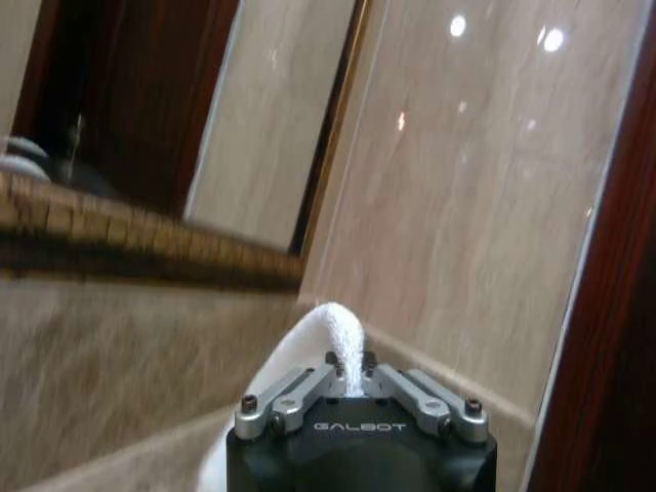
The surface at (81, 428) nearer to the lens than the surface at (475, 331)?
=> yep
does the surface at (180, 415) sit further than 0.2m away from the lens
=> yep
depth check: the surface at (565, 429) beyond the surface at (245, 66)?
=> nope
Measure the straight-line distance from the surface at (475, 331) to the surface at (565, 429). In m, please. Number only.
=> 0.15
